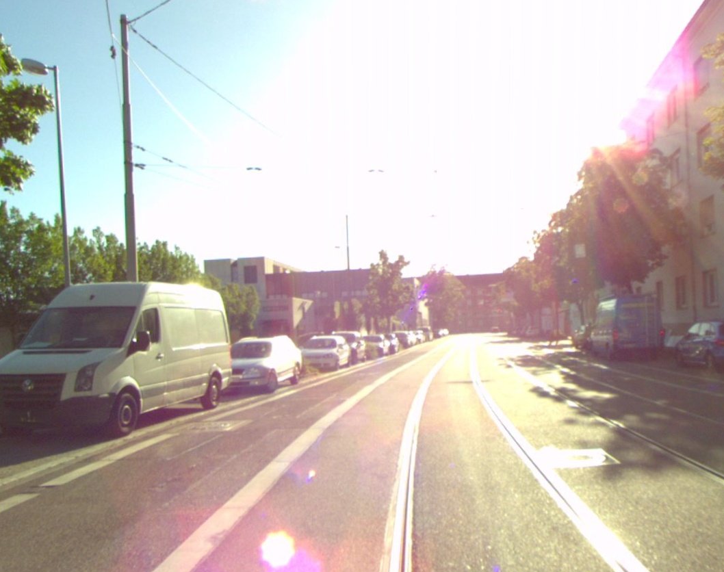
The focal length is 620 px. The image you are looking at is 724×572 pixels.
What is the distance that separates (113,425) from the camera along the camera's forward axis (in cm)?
952

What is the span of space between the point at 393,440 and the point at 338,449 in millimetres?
1137

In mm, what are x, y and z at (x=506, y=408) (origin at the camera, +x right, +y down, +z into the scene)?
(2943, 2499, 12237)

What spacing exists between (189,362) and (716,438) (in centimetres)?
922

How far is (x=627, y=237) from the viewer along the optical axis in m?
28.3

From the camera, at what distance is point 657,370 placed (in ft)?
66.2

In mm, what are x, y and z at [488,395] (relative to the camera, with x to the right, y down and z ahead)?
(3076, 2676, 14655)

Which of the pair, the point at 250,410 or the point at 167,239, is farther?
the point at 167,239

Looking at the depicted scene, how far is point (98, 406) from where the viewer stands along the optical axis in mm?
9202

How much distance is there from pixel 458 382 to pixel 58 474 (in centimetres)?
1260

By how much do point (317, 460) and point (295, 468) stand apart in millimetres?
445

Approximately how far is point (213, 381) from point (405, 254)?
126ft

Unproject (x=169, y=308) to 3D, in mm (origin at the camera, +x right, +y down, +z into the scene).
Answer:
(-3562, 465, 11872)

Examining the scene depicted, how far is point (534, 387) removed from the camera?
15982 millimetres

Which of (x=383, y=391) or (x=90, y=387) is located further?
(x=383, y=391)

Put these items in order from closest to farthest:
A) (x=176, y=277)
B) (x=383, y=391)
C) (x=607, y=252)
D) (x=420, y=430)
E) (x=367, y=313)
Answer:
1. (x=420, y=430)
2. (x=383, y=391)
3. (x=607, y=252)
4. (x=367, y=313)
5. (x=176, y=277)

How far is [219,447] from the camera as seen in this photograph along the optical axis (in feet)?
29.9

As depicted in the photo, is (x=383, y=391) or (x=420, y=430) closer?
(x=420, y=430)

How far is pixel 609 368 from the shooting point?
2166cm

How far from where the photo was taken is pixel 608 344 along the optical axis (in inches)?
1009

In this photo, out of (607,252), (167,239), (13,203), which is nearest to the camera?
(13,203)

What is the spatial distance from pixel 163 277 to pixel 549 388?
143 ft

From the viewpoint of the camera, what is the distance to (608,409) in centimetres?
1140
